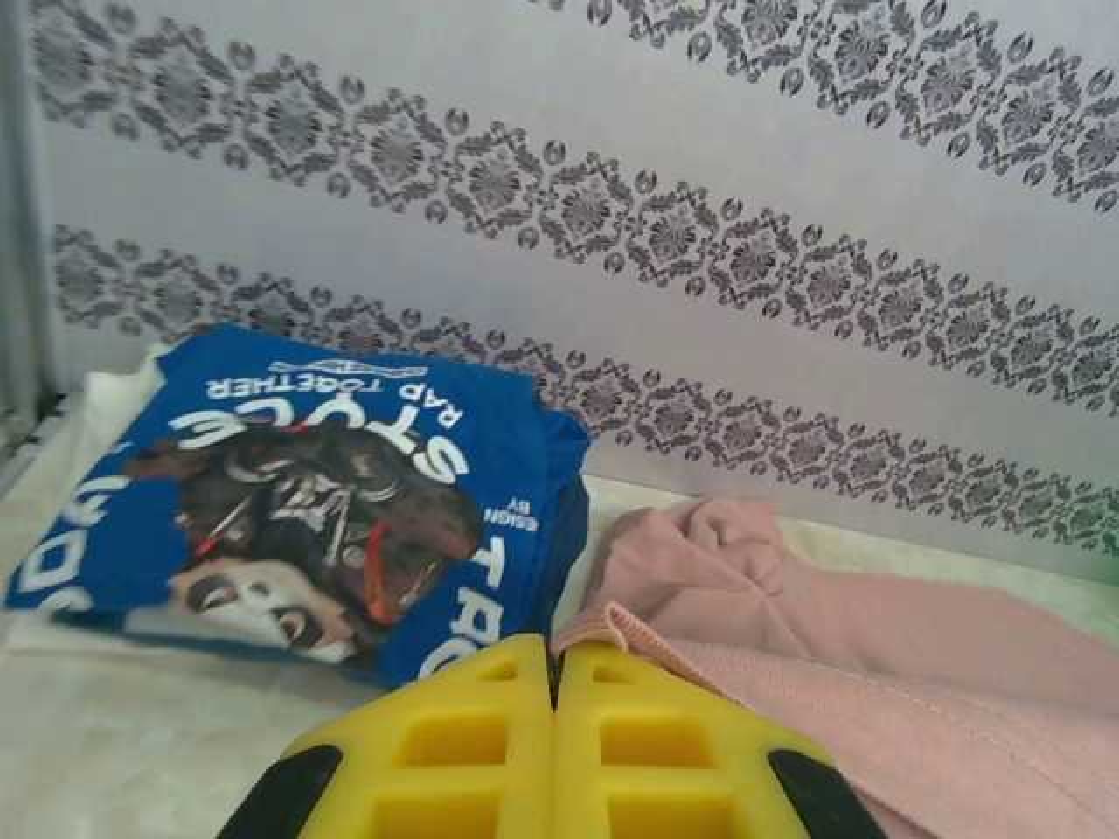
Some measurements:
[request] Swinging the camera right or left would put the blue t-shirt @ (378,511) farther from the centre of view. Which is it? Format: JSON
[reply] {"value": "right"}
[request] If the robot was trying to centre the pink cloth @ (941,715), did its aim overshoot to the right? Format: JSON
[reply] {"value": "no"}
